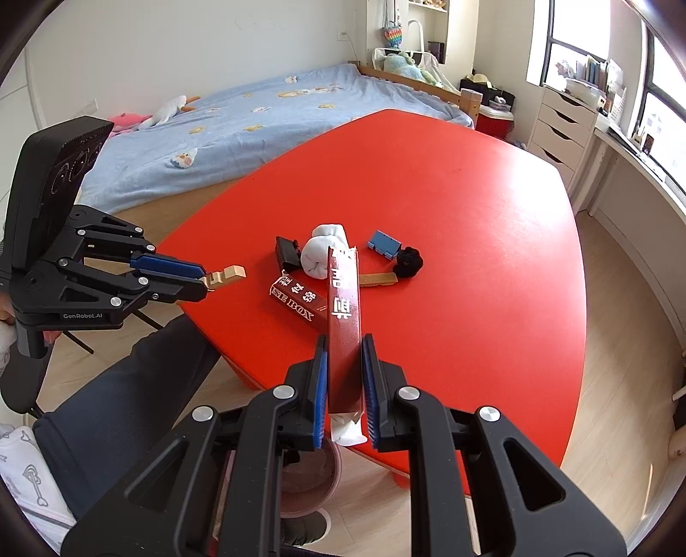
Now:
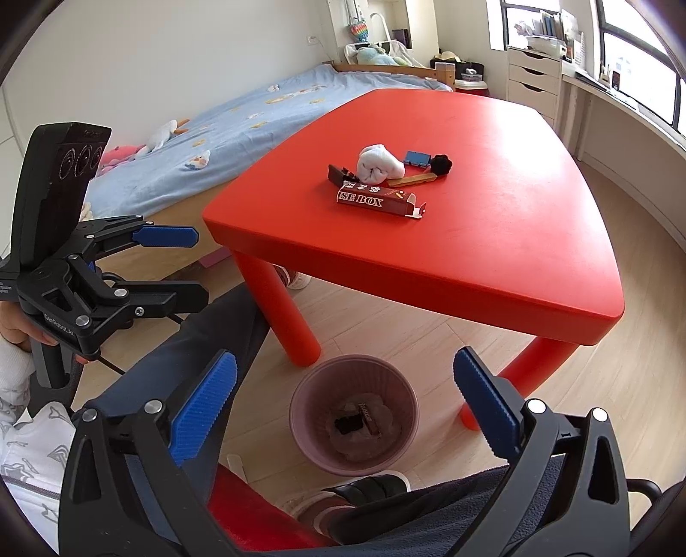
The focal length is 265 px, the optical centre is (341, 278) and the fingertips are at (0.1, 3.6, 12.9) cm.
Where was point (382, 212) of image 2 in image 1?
[311, 327]
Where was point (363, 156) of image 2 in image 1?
[309, 244]
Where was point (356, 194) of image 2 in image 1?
[287, 297]
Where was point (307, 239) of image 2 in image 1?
[225, 341]
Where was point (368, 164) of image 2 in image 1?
[311, 257]
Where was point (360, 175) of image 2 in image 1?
[304, 264]
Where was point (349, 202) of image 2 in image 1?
[280, 301]
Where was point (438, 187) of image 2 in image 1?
[394, 296]
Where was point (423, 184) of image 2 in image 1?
[378, 288]
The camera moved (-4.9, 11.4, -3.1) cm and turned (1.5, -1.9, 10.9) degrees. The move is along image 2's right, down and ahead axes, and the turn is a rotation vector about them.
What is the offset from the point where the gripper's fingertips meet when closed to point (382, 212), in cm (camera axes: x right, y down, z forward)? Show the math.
Same point in image 1: (311, 327)
Lens distortion: small
With the camera's turn undone = (311, 327) rotated by (-1.5, 1.9, -10.9) degrees = (330, 338)
Parallax in y = 338 − 212 = 126 px
Pixels from centre = 338 − 278 = 60 px
Depth = (focal length × move down − pixels from centre × move ahead) / parallax = (265 × 11.4 − 60 × (-3.1)) / 126 = (3021 − (-186)) / 126 = 3207 / 126 = 25.5 cm
Right of the camera ≈ 4.0 cm
Down from the camera ≈ -6.5 cm
Offset = (right, down, depth) − fingertips = (4.0, -6.5, 25.5) − (0.1, 3.6, 12.9) = (3.9, -10.1, 12.6) cm
Between the fingers? no
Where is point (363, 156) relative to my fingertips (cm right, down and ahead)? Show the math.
Same point in image 1: (309, 244)
Lens distortion: too large to triangulate
Estimated depth ≈ 26.8 cm
Right of the camera ≈ 2.4 cm
Down from the camera ≈ -13.4 cm
Offset = (right, down, depth) − fingertips = (2.4, -13.4, 26.8) − (0.1, 3.6, 12.9) = (2.3, -17.0, 13.9) cm
Between the fingers? no
